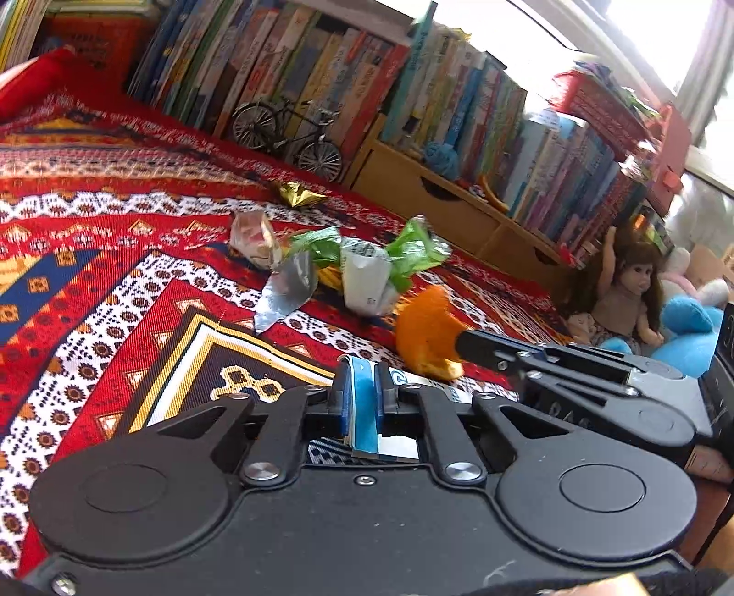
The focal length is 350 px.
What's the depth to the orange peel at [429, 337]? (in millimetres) Around 209 millimetres.
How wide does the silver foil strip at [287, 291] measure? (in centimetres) 2.9 centimetres or so.
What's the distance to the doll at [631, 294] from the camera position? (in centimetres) It's about 46.2 centimetres away.
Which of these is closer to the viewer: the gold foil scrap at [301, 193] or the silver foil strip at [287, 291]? The silver foil strip is closer.
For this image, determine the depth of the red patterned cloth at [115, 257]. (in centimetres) I'd estimate 16.5 centimetres.
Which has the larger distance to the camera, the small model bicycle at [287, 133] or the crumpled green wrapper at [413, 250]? It's the small model bicycle.
